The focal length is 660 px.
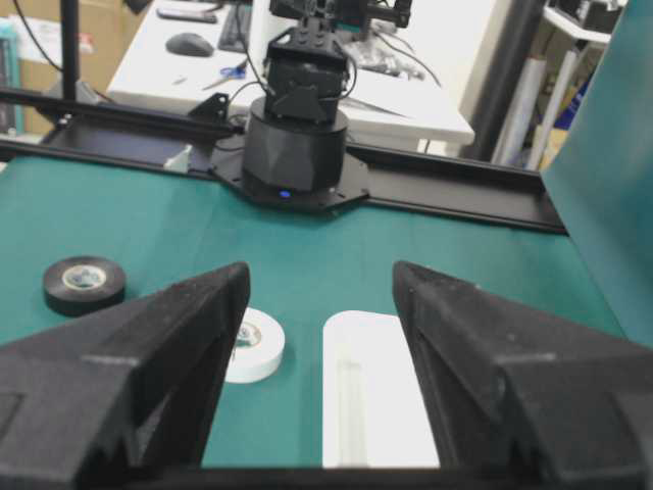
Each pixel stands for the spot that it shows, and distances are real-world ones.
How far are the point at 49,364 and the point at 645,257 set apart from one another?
0.71 meters

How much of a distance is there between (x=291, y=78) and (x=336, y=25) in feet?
0.26

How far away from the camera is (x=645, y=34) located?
0.76 meters

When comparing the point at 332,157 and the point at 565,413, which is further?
the point at 332,157

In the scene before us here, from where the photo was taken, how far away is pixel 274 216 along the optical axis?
78.1cm

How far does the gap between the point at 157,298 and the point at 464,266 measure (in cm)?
67.0

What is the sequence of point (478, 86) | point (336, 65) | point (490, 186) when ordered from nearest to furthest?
point (336, 65) < point (490, 186) < point (478, 86)

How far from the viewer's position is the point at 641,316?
0.68 metres

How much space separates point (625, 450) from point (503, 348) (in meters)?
0.02

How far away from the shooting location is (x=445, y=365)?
12.7 cm

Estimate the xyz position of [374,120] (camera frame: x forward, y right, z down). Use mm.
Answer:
(1445, 114, -290)

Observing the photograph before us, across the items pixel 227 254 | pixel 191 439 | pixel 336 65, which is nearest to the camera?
pixel 191 439

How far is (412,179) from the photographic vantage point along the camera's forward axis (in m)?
0.95

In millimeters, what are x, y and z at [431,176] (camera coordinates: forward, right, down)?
(977, 160, -115)

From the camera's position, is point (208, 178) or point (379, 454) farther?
point (208, 178)

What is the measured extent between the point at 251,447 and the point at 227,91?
3.135 feet

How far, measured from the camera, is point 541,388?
0.08 m

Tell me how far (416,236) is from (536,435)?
0.73 meters

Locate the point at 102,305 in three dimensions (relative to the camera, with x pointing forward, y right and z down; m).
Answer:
(0.573, -0.190, 0.044)

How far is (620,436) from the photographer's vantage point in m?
0.08

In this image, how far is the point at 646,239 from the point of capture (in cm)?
69.6

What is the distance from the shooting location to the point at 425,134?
1474 mm

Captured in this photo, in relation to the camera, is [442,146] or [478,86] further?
[478,86]
